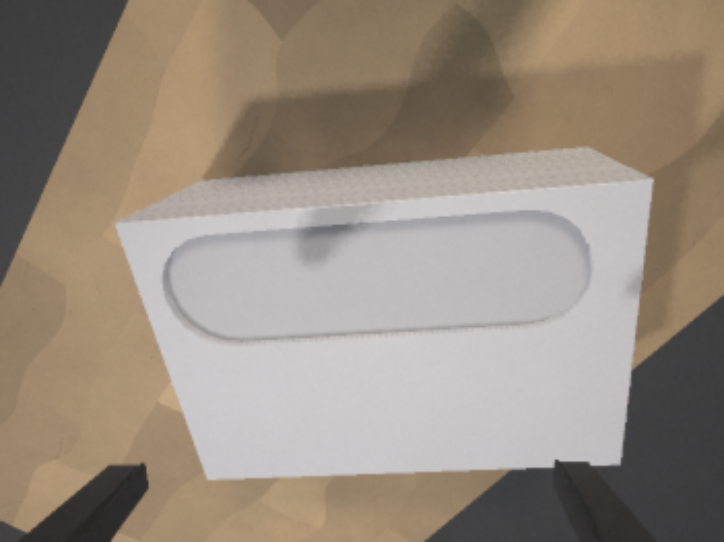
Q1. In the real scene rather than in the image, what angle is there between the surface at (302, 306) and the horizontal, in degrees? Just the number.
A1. 0

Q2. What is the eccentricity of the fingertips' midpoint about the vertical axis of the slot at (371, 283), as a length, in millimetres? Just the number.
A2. 28

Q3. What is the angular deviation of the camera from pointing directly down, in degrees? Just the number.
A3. 25

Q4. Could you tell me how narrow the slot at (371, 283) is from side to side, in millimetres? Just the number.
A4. 46

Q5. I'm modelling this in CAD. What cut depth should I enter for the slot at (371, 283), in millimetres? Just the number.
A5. 3

